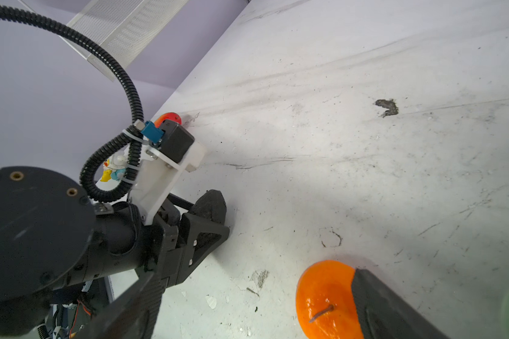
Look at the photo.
Question: How does the arm need to move the fingertips, in the gripper frame, to reach the tangerine located at (326, 306)?
Answer: 56 millimeters to the right, 73 millimeters down and 31 millimeters forward

